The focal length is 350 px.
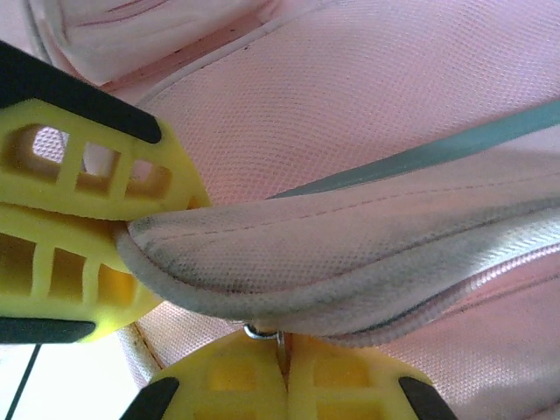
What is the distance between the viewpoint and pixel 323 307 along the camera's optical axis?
0.06 m

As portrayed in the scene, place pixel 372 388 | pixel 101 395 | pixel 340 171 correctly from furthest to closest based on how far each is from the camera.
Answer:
pixel 101 395 > pixel 340 171 > pixel 372 388

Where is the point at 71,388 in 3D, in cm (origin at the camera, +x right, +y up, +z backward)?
(-12.0, -10.1, -19.7)

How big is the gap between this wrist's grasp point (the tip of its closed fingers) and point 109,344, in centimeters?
15.4

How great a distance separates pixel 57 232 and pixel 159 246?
0.80 inches

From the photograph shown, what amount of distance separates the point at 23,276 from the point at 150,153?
1.46 inches

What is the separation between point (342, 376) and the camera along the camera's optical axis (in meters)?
0.07

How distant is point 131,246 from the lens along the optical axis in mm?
78

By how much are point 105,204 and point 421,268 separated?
6.8 cm

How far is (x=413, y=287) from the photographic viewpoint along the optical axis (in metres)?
0.07

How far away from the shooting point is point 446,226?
0.07m

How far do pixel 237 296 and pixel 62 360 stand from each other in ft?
0.64

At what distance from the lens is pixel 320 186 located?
12.5 cm

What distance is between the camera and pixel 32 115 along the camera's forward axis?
0.06m

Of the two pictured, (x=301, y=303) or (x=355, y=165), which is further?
(x=355, y=165)

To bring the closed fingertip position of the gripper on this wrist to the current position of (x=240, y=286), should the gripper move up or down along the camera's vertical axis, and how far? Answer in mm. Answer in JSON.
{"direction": "up", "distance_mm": 21}

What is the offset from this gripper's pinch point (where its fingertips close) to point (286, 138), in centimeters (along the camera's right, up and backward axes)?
(0.1, 6.3, -3.7)

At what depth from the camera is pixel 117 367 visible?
0.20 metres

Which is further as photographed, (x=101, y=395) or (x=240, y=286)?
(x=101, y=395)

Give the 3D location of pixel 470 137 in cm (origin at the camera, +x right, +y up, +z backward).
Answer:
(7.0, 2.8, -12.5)

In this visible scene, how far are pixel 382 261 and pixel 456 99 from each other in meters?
0.10

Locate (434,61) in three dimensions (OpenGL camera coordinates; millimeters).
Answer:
(61, 60, -135)

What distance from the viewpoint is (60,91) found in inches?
2.53

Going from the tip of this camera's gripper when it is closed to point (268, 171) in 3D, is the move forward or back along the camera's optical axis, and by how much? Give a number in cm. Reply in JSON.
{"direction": "forward", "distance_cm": 3.4}

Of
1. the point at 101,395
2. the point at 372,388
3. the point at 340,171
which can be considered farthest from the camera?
the point at 101,395

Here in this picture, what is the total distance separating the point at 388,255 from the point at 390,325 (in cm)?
1.5

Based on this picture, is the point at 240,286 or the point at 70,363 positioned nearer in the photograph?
the point at 240,286
